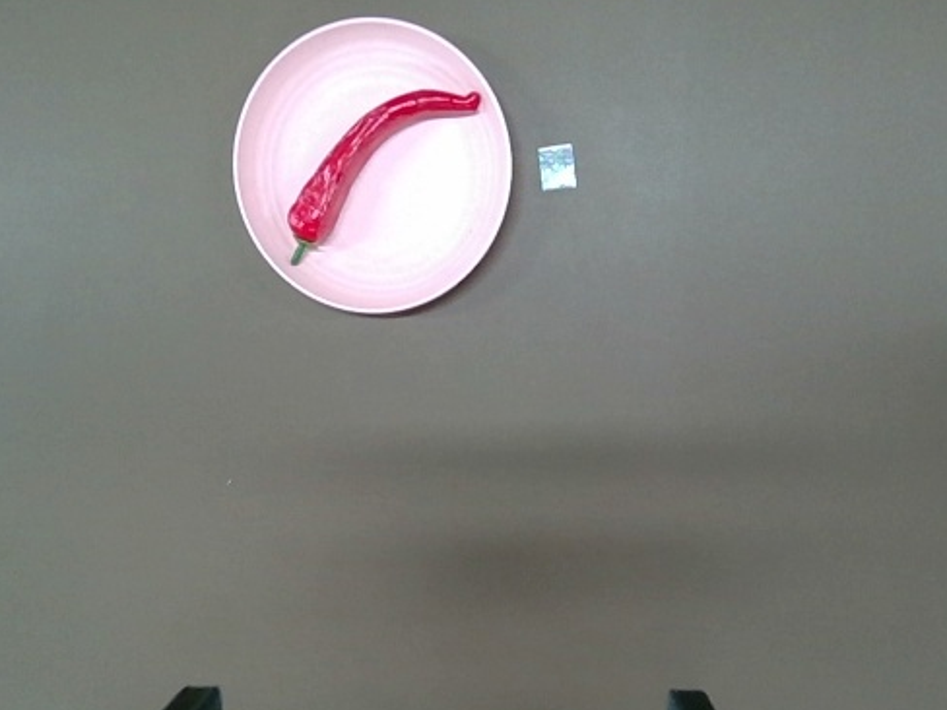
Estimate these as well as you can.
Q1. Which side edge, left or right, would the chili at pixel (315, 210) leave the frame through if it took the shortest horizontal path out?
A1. Left

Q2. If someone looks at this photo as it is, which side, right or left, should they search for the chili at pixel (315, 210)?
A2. Left

